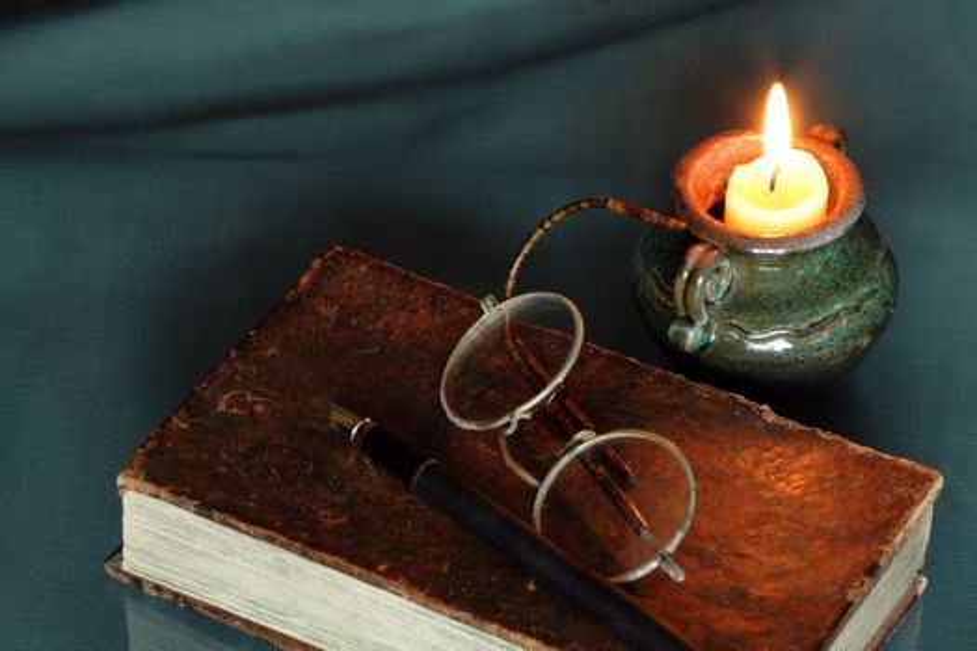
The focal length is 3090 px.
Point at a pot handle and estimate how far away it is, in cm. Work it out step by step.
Pixel: (698, 296)
Edge pixels: (685, 350), (709, 244)
Apparent span = √((709 - 685)² + (350 - 244)²) = 109 px
Real span ≈ 2.9 cm
Distance from the camera = focal length × real span / apparent span = 3090 × 2.9 / 109 = 82.2 cm
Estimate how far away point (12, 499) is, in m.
0.89
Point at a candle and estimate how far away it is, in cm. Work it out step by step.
Pixel: (776, 181)
Edge pixels: (771, 235), (782, 86)
Apparent span = √((782 - 771)² + (235 - 86)²) = 149 px
Real span ≈ 4.1 cm
Distance from the camera = focal length × real span / apparent span = 3090 × 4.1 / 149 = 85.0 cm
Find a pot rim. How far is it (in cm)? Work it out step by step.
Pixel: (741, 149)
Edge pixels: (672, 183), (864, 201)
Apparent span = √((864 - 672)² + (201 - 183)²) = 193 px
Real span ≈ 5.4 cm
Distance from the camera = focal length × real span / apparent span = 3090 × 5.4 / 193 = 86.5 cm
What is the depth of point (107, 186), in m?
1.00
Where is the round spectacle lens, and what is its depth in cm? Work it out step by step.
Pixel: (618, 504)
Edge pixels: (533, 518), (695, 491)
Apparent span = √((695 - 533)² + (518 - 491)²) = 164 px
Real span ≈ 4.3 cm
Distance from the camera = focal length × real span / apparent span = 3090 × 4.3 / 164 = 81.0 cm
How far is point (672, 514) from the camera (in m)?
0.80
